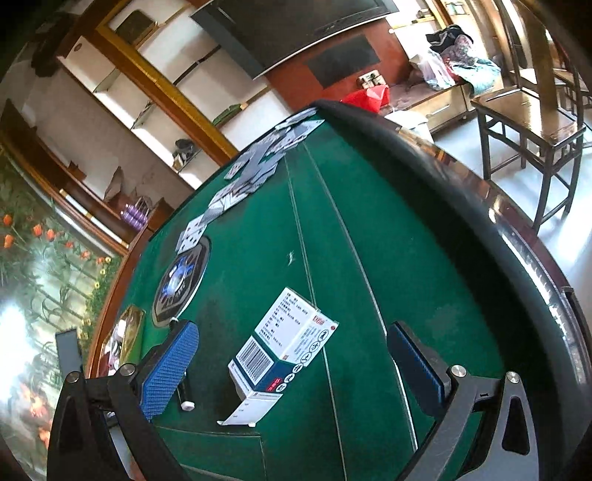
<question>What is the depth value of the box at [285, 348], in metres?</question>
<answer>0.134 m</answer>
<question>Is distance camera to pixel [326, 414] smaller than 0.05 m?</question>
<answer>No</answer>
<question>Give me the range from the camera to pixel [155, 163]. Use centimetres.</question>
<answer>148.2 cm</answer>
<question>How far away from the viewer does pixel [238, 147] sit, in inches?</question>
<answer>58.8 in</answer>
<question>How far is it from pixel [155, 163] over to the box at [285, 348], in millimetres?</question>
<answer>1910 mm</answer>
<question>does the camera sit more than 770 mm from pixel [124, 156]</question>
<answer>Yes</answer>
